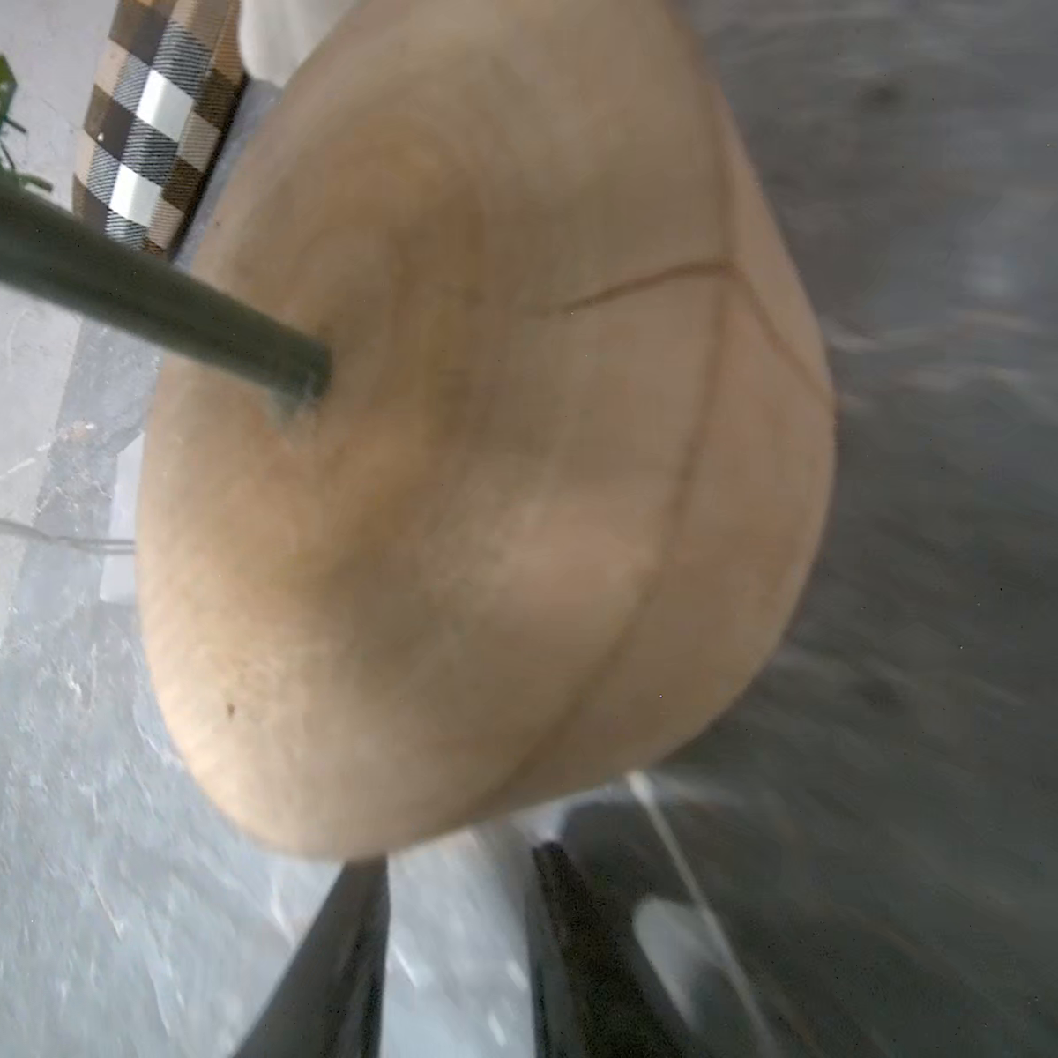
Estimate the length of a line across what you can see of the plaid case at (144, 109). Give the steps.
True size ≈ 4.9 cm
Opposite edges: (92, 93), (222, 135)
Size in the image = √((222 - 92)² + (135 - 93)²) = 137 px
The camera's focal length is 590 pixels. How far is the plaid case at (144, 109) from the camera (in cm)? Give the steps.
Depth = focal length × true size / size in the image = 590 × 4.9 / 137 = 21.1 cm
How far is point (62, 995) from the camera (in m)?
0.21
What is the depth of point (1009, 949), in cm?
6.1
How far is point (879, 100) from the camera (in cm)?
8.2
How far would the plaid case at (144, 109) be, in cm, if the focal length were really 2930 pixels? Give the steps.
Depth = focal length × true size / size in the image = 2930 × 4.9 / 137 = 104.8 cm
